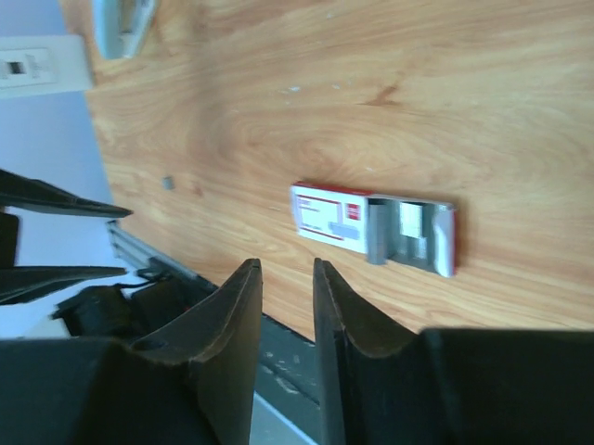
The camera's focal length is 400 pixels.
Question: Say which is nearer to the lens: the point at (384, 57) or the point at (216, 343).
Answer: The point at (216, 343), I think.

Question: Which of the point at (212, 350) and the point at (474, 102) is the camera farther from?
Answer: The point at (474, 102) lies farther out.

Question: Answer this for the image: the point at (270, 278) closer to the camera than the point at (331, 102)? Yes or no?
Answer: No

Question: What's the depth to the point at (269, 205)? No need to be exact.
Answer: Somewhere near 34cm.

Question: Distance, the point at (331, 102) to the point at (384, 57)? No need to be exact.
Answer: Roughly 5cm in a straight line.

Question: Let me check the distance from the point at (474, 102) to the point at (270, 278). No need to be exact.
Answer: About 24cm apart.

